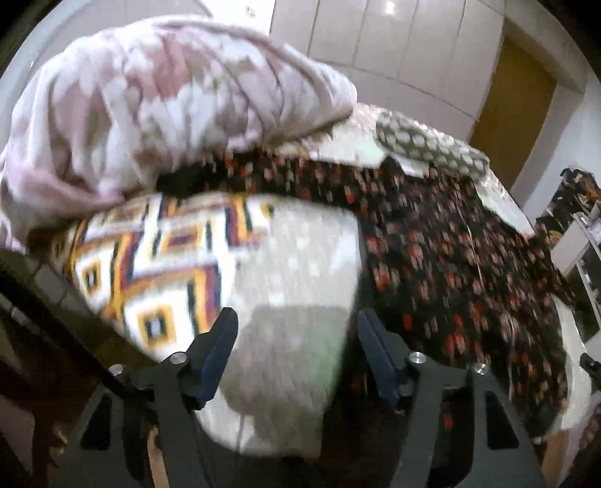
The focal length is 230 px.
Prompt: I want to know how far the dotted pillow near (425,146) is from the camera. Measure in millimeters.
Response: Approximately 575 mm

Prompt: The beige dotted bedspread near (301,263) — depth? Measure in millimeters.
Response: Approximately 276 mm

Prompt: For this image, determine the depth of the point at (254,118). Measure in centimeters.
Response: Approximately 39.8 cm

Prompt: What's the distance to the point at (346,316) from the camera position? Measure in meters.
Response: Approximately 0.232 m

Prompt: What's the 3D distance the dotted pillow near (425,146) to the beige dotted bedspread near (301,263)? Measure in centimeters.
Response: Approximately 58.7 cm

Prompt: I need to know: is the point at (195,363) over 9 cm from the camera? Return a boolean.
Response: False

